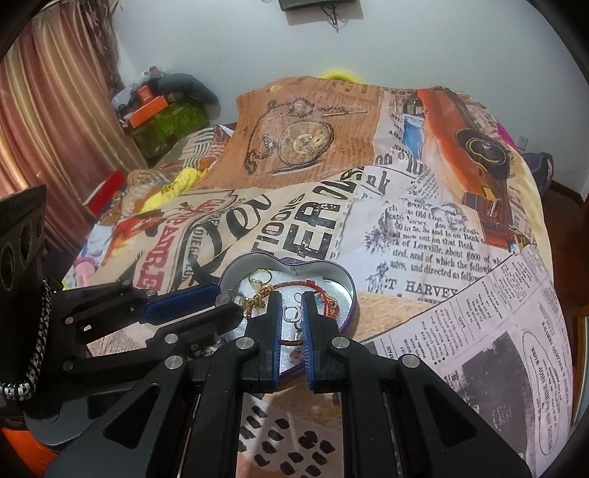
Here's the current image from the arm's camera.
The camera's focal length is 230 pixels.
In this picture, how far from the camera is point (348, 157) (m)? Roughly 0.372 m from the viewpoint.
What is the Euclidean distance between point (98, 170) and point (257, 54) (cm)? roughly 141.0 cm
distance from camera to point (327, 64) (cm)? Approximately 97.2 cm.
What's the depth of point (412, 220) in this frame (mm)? Point (412, 220) sits about 199 mm away.
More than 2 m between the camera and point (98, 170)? no
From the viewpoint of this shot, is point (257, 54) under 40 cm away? no
